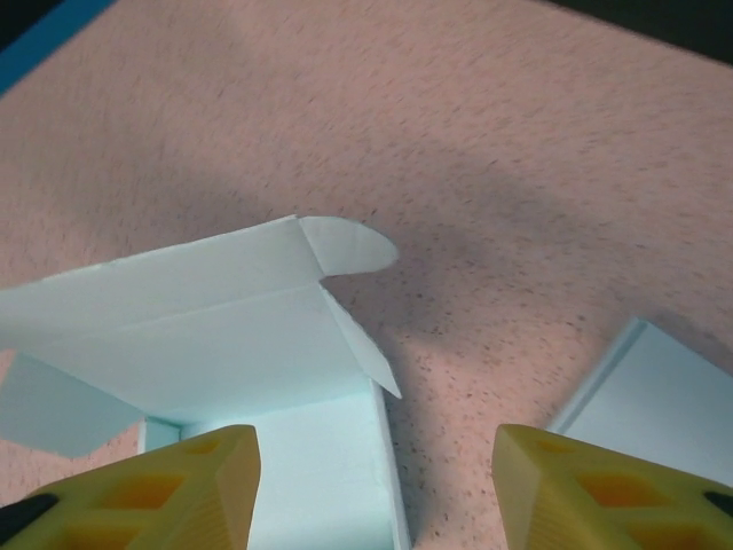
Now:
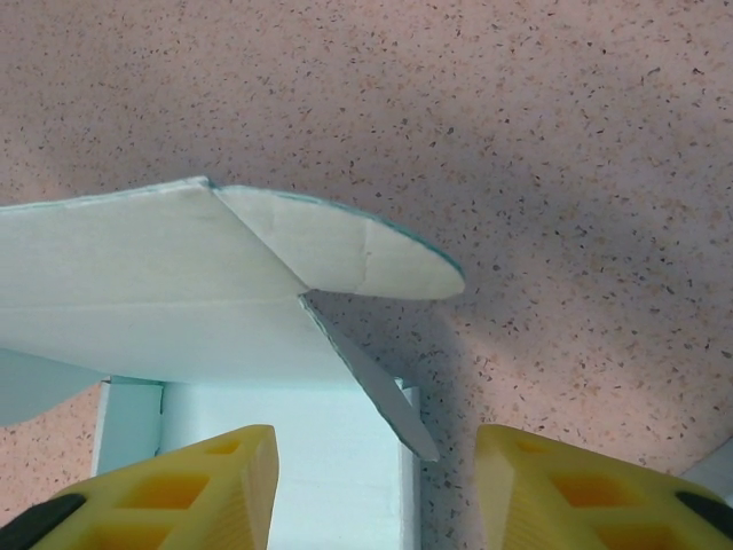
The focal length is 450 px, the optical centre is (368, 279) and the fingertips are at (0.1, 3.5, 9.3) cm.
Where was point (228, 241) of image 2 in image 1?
[293, 248]
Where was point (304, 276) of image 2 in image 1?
[324, 266]
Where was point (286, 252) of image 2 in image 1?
[320, 250]
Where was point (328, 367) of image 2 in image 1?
[331, 356]
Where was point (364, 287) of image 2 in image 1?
[353, 267]
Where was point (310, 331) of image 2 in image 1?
[322, 313]
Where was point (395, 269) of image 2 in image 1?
[367, 252]
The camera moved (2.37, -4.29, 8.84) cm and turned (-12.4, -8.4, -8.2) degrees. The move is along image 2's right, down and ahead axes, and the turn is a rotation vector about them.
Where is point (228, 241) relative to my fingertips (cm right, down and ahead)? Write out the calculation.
Same point in image 1: (293, 248)
Lens distortion: small
Without the rotation = (293, 248) rotated by (12.4, 8.4, 8.2) degrees = (370, 142)
Parallax in x = 370 - 228 = 142 px
Pixels from centre = 370 - 368 = 2 px
Depth = (focal length · move right - pixels from centre · move ahead) / parallax = (450 · 2.37 - 2 · 8.84) / 142 = (1066.5 - 17.68) / 142 = 1048.82 / 142 = 7.4 cm
Right of the camera = (x - centre x) · depth / focal length = (228 - 368) · 7.4 / 450 = -2.3 cm
Down from the camera = (y - centre y) · depth / focal length = (241 - 279) · 7.4 / 450 = -0.6 cm
From the fingertips = (right, down, depth) - fingertips = (-2.3, -0.6, 7.4) - (0.1, 3.5, 9.3) = (-2.4, -4.1, -1.9) cm
Would closing now pinch that exact spot? no
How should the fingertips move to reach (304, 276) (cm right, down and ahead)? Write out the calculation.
Same point in image 1: (324, 266)
Lens distortion: small
Without the rotation = (324, 266) rotated by (12.4, 8.4, 8.2) degrees = (399, 165)
Parallax in y = 165 - 276 = -111 px
Pixels from centre = 165 - 279 = -114 px
Depth = (focal length · move down - pixels from centre · move ahead) / parallax = (450 · (-4.29) - (-114) · 8.84) / (-111) = (-1930.5 - (-1007.76)) / (-111) = -922.74 / (-111) = 8.3 cm
Right of the camera = (x - centre x) · depth / focal length = (304 - 368) · 8.3 / 450 = -1.2 cm
Down from the camera = (y - centre y) · depth / focal length = (276 - 279) · 8.3 / 450 = -0.1 cm
From the fingertips = (right, down, depth) - fingertips = (-1.2, -0.1, 8.3) - (0.1, 3.5, 9.3) = (-1.3, -3.6, -1.0) cm
Would closing now pinch that exact spot? no
